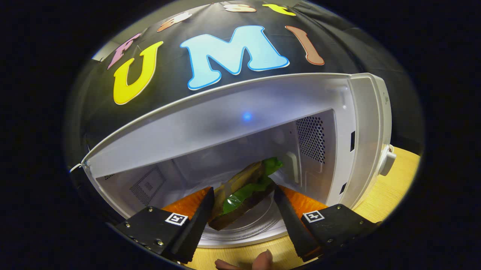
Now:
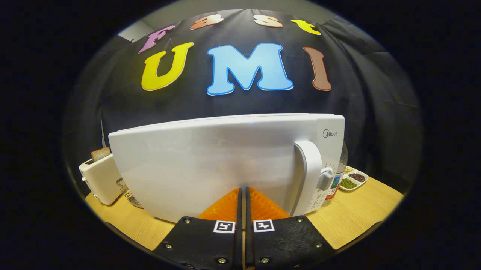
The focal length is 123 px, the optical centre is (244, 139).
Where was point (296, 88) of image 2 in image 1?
[292, 65]
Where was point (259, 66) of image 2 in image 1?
[244, 47]
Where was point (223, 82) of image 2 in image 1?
[206, 72]
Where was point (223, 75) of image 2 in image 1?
[204, 65]
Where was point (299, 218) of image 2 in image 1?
on the gripper
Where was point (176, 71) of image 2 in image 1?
[148, 73]
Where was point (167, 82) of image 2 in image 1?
[139, 88]
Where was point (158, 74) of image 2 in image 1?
[129, 83]
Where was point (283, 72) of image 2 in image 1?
[274, 50]
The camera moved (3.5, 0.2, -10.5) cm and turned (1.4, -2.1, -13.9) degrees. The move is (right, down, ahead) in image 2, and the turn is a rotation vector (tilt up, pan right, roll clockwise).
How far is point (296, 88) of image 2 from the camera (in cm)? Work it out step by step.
In image 1: (292, 65)
Lens distortion: too large to triangulate
Depth ≈ 45.7 cm
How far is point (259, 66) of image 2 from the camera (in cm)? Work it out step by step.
In image 1: (244, 47)
Lens distortion: too large to triangulate
Depth ≈ 42.6 cm
